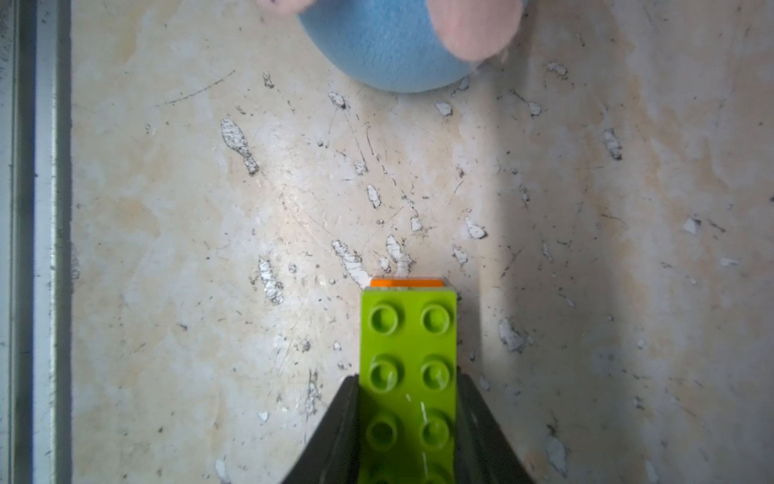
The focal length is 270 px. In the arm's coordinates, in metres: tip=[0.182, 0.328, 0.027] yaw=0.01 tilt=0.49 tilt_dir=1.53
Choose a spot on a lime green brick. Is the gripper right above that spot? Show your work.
Lime green brick: pixel (408, 327)
Spot straight below the gripper: (399, 391)
Error right in the picture ≈ 0.001 m
Error up in the picture ≈ 0.026 m
Picture right, in the arm's axes = (cos(yaw), sin(yaw)) = (cos(0.01), sin(0.01)) = (1.000, 0.010)
Picture up, in the arm's axes = (-sin(yaw), cos(yaw)) = (-0.010, 1.000)
Move = error right · picture right + error up · picture up = 0.001 · (1.000, 0.010) + 0.026 · (-0.010, 1.000) = (0.001, 0.026) m
Goal = tip + move = (0.182, 0.328) + (0.001, 0.026) = (0.183, 0.354) m
Distance to move = √(0.001² + 0.026²) = 0.026 m
Lined up (within 0.02 m)? 0.026 ≥ 0.02, so no
